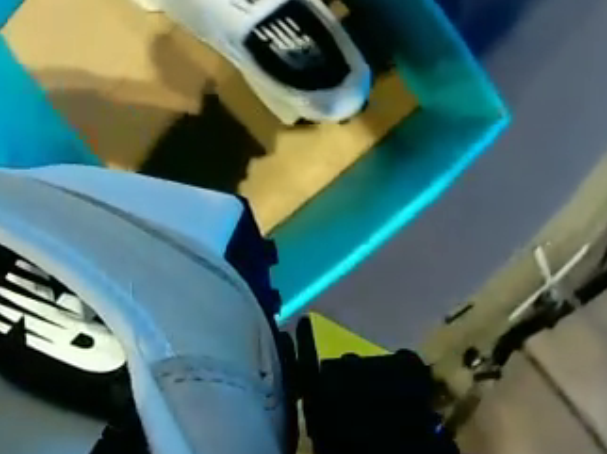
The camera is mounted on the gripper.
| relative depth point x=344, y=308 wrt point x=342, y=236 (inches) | 6.2 |
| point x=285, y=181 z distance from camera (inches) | 15.0 |
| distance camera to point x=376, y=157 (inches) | 13.9 |
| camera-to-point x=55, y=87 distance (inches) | 12.5 |
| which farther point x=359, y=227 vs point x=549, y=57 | point x=549, y=57 |
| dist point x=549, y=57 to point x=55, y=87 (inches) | 21.2 |
